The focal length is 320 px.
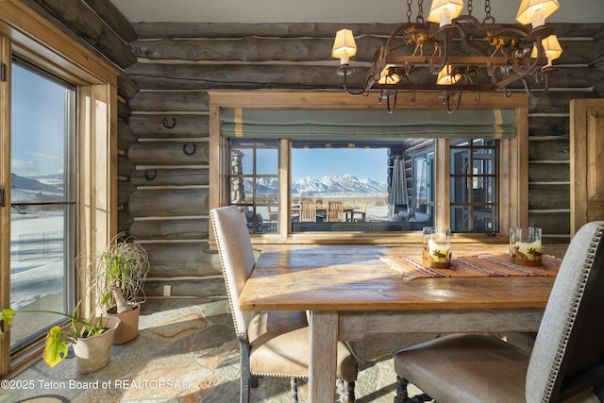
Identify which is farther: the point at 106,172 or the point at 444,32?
the point at 106,172

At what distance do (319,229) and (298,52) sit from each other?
2.09 metres

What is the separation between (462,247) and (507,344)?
0.93 m

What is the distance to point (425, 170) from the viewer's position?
26.4 feet

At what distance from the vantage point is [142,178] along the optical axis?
3.32 m

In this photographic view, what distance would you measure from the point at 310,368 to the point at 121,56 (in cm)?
323

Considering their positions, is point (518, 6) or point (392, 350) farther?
point (518, 6)

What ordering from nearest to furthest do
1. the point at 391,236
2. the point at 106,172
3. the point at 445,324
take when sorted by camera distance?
the point at 445,324, the point at 106,172, the point at 391,236

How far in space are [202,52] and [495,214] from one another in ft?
11.8

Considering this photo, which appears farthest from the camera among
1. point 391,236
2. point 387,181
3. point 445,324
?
point 387,181

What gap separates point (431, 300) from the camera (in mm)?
1209

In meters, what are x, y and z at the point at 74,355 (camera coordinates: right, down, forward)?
(-1.64, 1.11, 2.28)

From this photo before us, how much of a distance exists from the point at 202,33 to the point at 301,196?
664 centimetres

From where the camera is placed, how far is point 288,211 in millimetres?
3422

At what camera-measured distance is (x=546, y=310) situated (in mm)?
928

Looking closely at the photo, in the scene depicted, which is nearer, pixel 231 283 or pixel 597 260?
pixel 597 260

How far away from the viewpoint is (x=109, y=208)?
9.34ft

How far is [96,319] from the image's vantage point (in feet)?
7.23

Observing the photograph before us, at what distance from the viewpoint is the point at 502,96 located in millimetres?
3236

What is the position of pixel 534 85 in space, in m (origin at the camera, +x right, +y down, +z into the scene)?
(2.46, -1.23, 3.34)

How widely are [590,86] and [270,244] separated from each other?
149 inches

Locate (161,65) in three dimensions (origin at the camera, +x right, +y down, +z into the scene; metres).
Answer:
(-1.45, -1.41, 3.27)

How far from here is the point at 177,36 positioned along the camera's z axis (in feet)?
10.7
